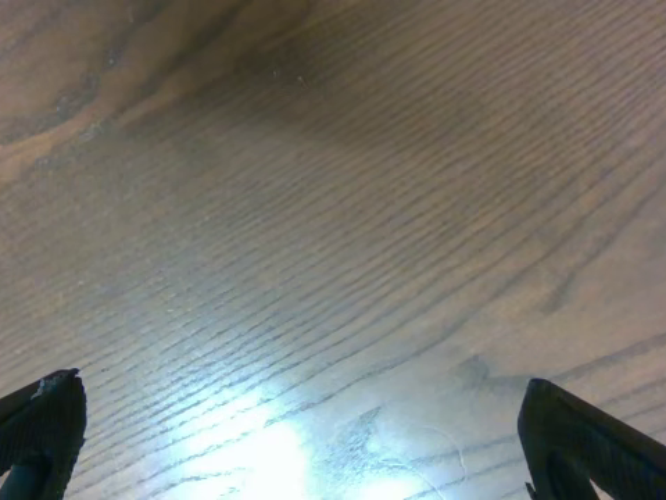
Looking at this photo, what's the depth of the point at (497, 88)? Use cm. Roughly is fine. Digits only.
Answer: 22
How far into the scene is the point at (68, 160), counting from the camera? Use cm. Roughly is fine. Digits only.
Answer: 20
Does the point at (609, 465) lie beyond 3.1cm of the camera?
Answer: yes
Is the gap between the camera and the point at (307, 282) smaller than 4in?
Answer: no
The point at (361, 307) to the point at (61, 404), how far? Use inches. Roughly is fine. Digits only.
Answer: 6
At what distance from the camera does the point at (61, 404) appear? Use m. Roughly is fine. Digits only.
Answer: 0.08
